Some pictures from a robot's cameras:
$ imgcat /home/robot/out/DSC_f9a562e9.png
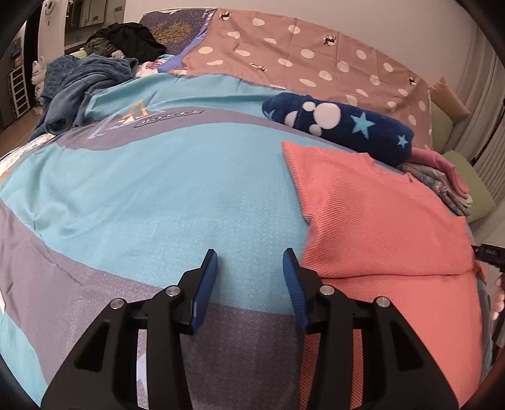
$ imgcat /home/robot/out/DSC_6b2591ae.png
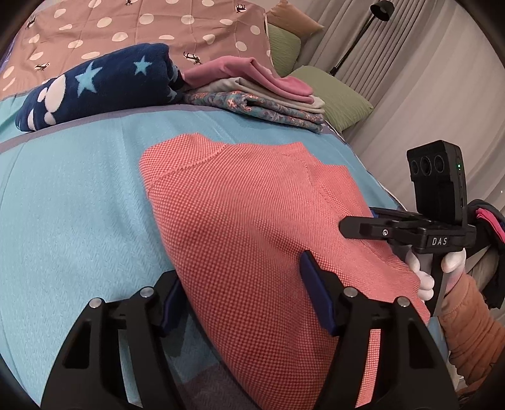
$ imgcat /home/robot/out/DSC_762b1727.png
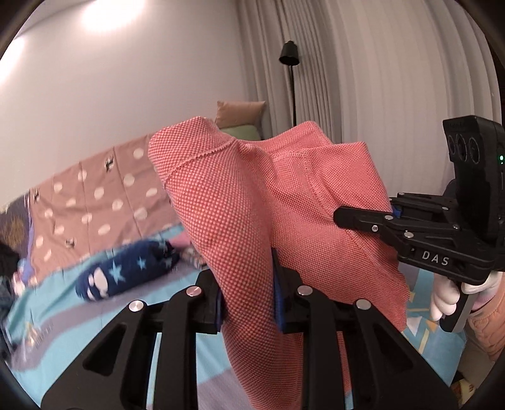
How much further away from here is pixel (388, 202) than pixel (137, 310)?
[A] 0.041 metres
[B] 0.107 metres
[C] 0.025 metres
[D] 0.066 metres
[D]
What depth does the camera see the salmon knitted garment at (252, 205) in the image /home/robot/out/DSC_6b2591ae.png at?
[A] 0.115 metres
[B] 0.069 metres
[A]
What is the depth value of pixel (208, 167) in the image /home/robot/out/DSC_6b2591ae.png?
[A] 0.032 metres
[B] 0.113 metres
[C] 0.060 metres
[B]
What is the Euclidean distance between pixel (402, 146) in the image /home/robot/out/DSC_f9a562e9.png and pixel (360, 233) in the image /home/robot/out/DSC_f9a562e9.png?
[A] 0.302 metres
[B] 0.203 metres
[A]
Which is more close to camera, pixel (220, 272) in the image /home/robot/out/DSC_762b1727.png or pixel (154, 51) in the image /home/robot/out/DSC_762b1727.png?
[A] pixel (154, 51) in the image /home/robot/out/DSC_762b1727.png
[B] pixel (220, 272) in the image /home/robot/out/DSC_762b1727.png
[B]
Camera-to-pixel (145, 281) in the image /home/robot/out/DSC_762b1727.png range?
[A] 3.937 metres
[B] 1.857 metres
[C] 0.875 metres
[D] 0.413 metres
[D]
